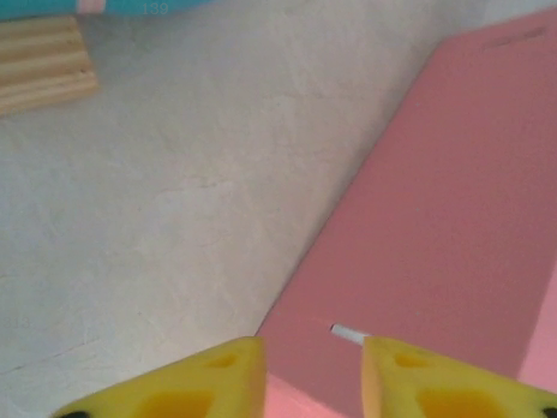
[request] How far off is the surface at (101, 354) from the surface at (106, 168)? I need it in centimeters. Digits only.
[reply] 7.6
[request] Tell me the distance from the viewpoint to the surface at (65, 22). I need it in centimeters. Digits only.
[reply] 17.2
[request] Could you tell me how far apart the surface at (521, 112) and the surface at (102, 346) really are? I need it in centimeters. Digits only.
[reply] 21.5
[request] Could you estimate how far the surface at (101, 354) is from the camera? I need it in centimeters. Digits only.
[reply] 20.0
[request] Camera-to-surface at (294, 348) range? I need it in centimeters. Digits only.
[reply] 21.5
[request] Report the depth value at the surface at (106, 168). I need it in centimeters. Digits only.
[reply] 19.7
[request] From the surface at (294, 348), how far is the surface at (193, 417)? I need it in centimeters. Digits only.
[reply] 14.6
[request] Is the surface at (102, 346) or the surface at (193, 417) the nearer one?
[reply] surface at (193, 417)
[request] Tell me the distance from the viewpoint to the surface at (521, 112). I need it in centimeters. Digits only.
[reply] 21.6
